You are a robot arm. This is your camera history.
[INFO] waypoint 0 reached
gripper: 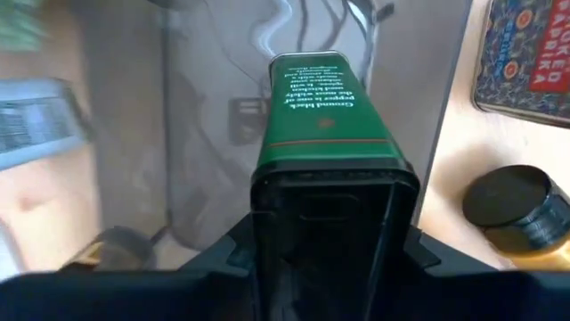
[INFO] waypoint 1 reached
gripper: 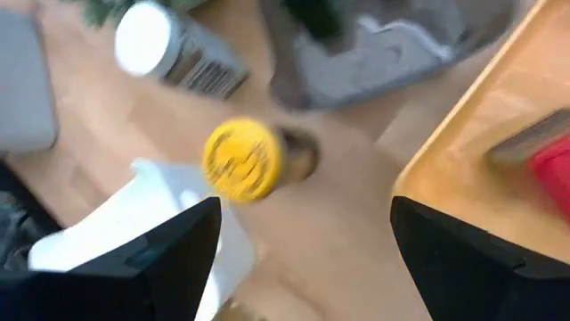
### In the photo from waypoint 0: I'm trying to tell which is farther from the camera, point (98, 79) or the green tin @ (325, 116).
point (98, 79)

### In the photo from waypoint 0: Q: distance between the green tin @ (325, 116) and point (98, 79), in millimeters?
roughly 173 millimetres

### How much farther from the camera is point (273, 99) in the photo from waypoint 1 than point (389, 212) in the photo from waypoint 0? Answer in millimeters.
221 millimetres

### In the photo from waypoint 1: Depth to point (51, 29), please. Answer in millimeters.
roughly 386 millimetres

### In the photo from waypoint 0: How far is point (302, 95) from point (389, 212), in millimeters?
roughly 38 millimetres

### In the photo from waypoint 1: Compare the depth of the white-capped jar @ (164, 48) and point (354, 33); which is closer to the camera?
the white-capped jar @ (164, 48)

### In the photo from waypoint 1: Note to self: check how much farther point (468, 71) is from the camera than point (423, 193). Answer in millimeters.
roughly 43 millimetres

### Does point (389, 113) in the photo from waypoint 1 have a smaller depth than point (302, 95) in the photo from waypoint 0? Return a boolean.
false

